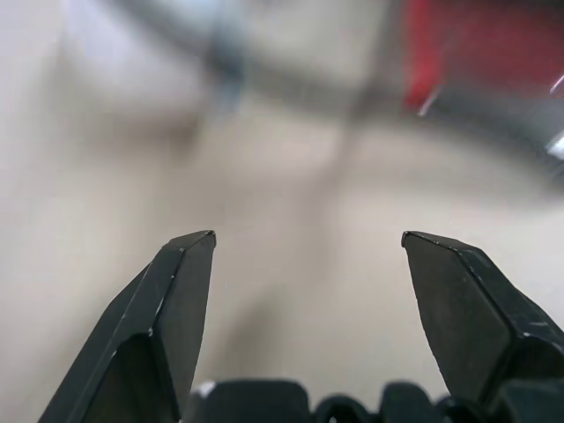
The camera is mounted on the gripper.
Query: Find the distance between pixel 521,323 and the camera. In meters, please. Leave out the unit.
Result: 0.061
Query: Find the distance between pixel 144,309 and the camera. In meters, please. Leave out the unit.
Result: 0.063
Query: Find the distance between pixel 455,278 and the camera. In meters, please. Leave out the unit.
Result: 0.075
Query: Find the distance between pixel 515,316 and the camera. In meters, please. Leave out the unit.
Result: 0.062
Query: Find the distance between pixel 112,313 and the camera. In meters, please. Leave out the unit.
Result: 0.064
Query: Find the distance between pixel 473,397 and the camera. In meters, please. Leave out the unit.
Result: 0.068
